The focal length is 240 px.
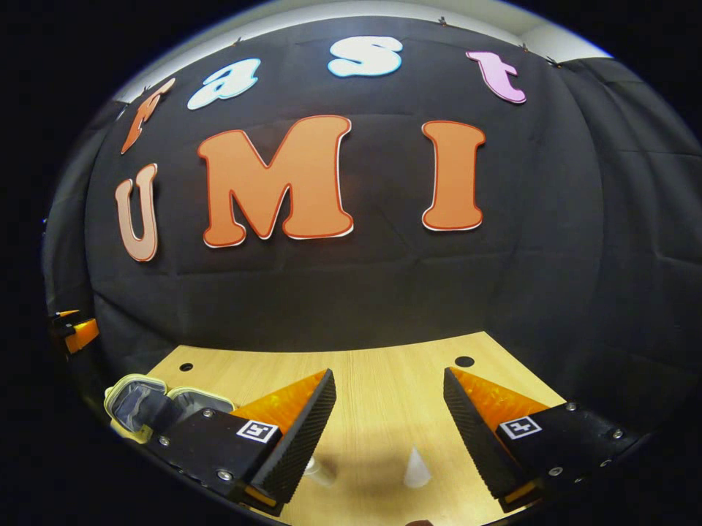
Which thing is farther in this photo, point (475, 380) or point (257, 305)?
point (257, 305)

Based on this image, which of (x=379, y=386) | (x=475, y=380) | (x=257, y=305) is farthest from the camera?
(x=257, y=305)

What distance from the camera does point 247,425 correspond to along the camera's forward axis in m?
0.067

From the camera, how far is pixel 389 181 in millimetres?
455

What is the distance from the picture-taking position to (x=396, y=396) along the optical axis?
446mm

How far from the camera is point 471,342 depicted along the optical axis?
1.997ft

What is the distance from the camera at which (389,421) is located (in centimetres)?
37.0

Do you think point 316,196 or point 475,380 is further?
point 316,196

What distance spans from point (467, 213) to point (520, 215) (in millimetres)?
179

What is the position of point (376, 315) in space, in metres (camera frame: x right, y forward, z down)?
(0.066, 0.592, 0.156)

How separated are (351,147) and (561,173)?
22.61 inches

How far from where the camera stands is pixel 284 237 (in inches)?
19.38

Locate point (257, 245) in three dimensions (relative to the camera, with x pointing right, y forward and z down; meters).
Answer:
(-0.212, 0.497, -0.044)

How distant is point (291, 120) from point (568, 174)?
72.1 centimetres

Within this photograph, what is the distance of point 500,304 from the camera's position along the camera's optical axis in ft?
1.995

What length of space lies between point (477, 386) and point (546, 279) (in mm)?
646

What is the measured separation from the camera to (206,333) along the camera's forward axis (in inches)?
23.27

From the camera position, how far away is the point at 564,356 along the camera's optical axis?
17.91 inches

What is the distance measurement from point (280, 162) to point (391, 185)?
0.781 ft

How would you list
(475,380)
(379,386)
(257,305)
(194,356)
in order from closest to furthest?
(475,380), (379,386), (257,305), (194,356)

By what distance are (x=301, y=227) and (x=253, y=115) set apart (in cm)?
32.5

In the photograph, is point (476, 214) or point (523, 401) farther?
point (476, 214)

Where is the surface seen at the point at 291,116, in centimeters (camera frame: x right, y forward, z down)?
(-13.8, 39.1, -34.8)
